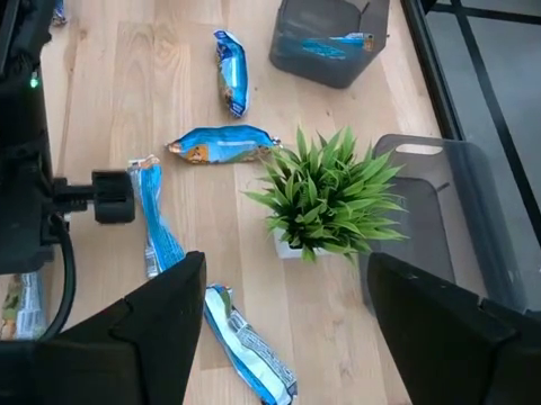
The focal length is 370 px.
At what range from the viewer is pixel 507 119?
1804 millimetres

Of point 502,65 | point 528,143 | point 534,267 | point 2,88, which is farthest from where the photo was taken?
point 502,65

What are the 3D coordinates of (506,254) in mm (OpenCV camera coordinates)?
(242, 54, 386)

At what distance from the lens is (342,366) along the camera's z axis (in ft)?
1.249

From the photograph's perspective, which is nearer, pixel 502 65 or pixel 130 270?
pixel 130 270

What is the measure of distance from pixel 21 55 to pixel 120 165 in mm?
223

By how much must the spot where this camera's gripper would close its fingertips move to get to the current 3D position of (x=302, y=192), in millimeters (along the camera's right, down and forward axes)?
(22, -27, 205)

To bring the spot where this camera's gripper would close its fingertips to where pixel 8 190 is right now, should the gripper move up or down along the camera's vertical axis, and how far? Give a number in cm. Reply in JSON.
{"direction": "up", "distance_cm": 2.7}

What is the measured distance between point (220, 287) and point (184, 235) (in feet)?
0.236

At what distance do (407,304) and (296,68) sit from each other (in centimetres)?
45.8

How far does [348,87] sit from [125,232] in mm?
356

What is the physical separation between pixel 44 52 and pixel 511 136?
1.942m

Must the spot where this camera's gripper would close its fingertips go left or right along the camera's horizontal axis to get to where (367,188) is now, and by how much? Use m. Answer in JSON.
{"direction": "right", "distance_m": 0.071}

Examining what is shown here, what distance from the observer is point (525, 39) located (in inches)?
81.93

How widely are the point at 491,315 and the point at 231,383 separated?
329mm

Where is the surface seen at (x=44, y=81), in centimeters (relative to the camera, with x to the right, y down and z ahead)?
(-26.5, -14.2, 41.5)

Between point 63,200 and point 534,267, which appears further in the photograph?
point 534,267

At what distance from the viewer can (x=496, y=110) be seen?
1.807 metres

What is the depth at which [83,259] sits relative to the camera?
356 millimetres

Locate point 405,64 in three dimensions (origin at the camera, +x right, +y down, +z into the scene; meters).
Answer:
(0.204, -0.210, 0.566)

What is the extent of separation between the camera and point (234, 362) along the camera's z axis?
34.5 cm

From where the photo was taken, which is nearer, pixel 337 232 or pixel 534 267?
pixel 337 232

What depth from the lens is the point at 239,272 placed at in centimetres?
39.0

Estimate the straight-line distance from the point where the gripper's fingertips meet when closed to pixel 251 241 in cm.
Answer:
29.9

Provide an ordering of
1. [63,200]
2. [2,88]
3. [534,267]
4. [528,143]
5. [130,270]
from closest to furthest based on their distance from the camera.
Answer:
1. [2,88]
2. [63,200]
3. [130,270]
4. [534,267]
5. [528,143]

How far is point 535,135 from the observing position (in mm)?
1812

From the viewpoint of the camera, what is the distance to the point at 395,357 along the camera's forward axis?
0.304 ft
